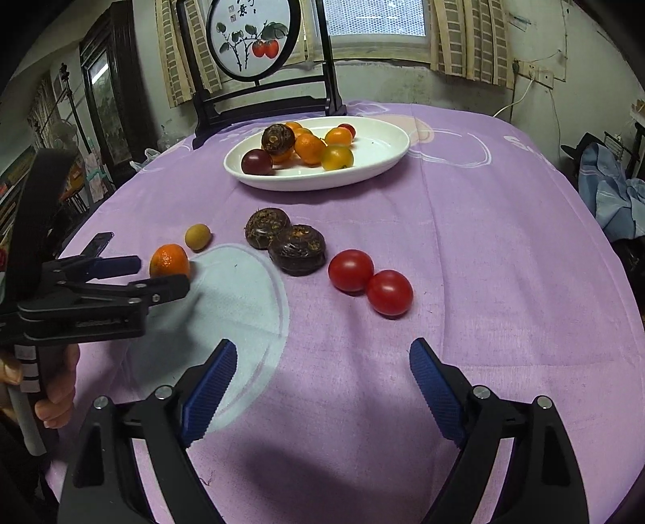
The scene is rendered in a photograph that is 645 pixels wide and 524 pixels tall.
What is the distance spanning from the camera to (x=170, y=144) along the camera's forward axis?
120.7cm

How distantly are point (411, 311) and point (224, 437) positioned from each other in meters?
0.145

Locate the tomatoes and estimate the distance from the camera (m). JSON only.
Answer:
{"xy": [351, 270], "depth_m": 0.162}

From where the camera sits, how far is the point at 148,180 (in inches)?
15.81

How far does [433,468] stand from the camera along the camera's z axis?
9.1cm

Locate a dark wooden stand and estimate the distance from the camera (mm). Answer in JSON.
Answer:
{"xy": [266, 109], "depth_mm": 474}

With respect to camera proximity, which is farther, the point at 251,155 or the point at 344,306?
the point at 251,155

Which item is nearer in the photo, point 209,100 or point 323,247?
point 323,247

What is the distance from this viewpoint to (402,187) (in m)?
0.257

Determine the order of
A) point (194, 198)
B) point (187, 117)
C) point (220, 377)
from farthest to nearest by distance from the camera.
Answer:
point (187, 117) → point (194, 198) → point (220, 377)

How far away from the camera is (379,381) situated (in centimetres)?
13.1

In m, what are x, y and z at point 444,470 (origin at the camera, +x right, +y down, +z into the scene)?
(0.064, 0.103, 0.089)

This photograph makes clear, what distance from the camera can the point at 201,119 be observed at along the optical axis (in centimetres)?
48.9

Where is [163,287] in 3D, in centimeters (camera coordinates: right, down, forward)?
(-10.7, 0.9, 14.0)

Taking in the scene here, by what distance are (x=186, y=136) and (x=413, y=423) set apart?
5.575 feet

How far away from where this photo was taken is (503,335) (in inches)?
5.14

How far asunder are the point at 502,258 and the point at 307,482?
21.5 centimetres

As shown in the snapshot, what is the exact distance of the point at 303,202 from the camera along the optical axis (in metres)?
0.256

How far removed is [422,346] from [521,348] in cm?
8.9
